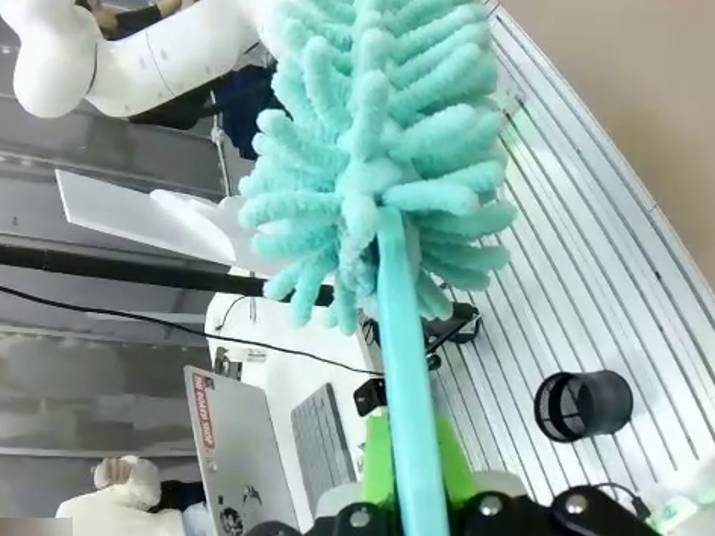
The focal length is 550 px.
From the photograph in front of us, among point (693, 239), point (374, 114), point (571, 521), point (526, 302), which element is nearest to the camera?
point (571, 521)

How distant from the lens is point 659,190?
0.50m

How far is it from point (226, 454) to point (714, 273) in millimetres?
771

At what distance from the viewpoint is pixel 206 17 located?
0.66 metres

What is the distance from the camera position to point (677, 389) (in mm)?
498

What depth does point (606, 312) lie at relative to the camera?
588 mm

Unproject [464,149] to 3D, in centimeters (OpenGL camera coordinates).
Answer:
(2.8, 3.2, -14.3)

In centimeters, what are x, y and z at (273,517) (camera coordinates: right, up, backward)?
(-14.9, -42.4, -87.3)

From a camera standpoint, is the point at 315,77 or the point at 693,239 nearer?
the point at 315,77

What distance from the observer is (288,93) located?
0.528ft

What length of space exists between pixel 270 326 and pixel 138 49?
24.23 inches

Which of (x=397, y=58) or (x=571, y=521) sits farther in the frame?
(x=397, y=58)

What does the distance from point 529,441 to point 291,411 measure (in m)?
0.47

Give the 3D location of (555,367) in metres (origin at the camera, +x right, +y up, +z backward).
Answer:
(0.242, -0.121, -0.641)

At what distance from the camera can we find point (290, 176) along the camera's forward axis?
0.15 metres

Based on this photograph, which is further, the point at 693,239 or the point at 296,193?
the point at 693,239

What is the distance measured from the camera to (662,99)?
503 millimetres

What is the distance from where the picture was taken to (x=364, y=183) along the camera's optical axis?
0.14 m

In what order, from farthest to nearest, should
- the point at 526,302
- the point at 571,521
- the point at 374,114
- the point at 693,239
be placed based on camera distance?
the point at 526,302, the point at 693,239, the point at 374,114, the point at 571,521

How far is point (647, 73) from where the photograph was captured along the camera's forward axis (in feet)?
1.71

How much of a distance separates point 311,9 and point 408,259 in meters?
0.09

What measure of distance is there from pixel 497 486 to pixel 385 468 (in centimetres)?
2.5

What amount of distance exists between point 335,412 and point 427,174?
764mm
